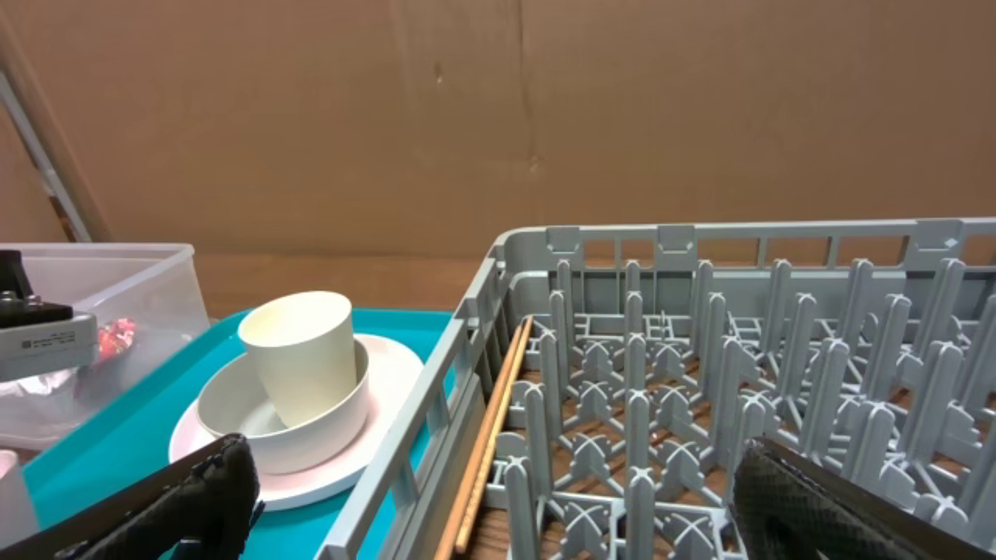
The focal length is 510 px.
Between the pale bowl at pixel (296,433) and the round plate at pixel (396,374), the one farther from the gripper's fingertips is the round plate.
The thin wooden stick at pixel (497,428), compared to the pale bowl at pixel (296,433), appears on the right side in the image.
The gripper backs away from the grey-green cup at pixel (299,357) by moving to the right.
